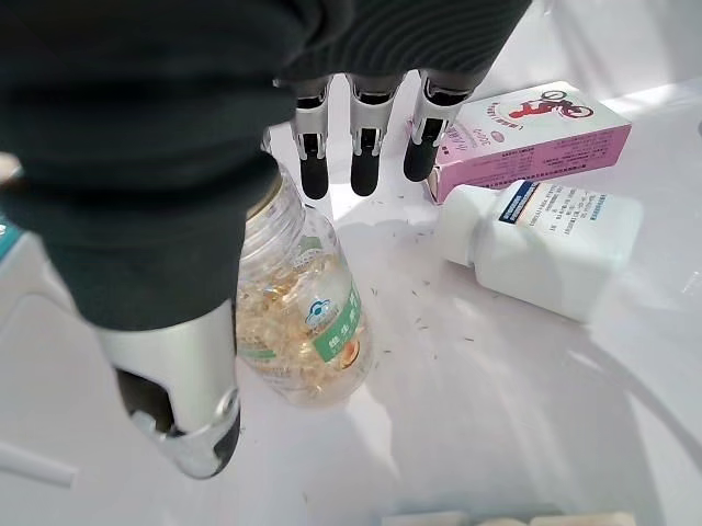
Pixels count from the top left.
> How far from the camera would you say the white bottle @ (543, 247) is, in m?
0.123
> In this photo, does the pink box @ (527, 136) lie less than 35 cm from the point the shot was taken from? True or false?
true
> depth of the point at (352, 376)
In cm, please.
12.7
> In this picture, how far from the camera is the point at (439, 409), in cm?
12.4
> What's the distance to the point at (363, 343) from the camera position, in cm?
12.9
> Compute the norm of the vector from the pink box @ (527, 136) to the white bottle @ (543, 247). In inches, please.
4.0
